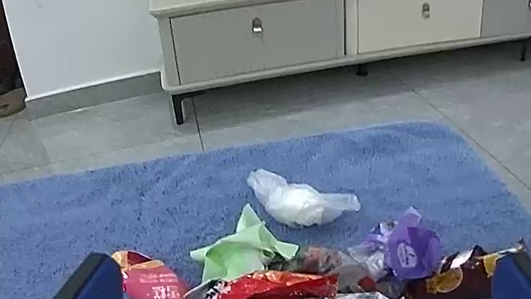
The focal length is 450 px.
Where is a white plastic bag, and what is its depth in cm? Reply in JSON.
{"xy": [297, 204], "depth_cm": 35.1}
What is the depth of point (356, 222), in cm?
36.8
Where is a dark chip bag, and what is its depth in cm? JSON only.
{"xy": [457, 279], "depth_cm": 27.8}
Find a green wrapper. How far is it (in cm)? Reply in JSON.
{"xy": [242, 244], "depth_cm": 29.3}
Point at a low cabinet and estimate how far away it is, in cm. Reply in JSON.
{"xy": [358, 21], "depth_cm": 153.1}
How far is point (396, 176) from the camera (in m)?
0.42
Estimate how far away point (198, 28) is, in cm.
135.6
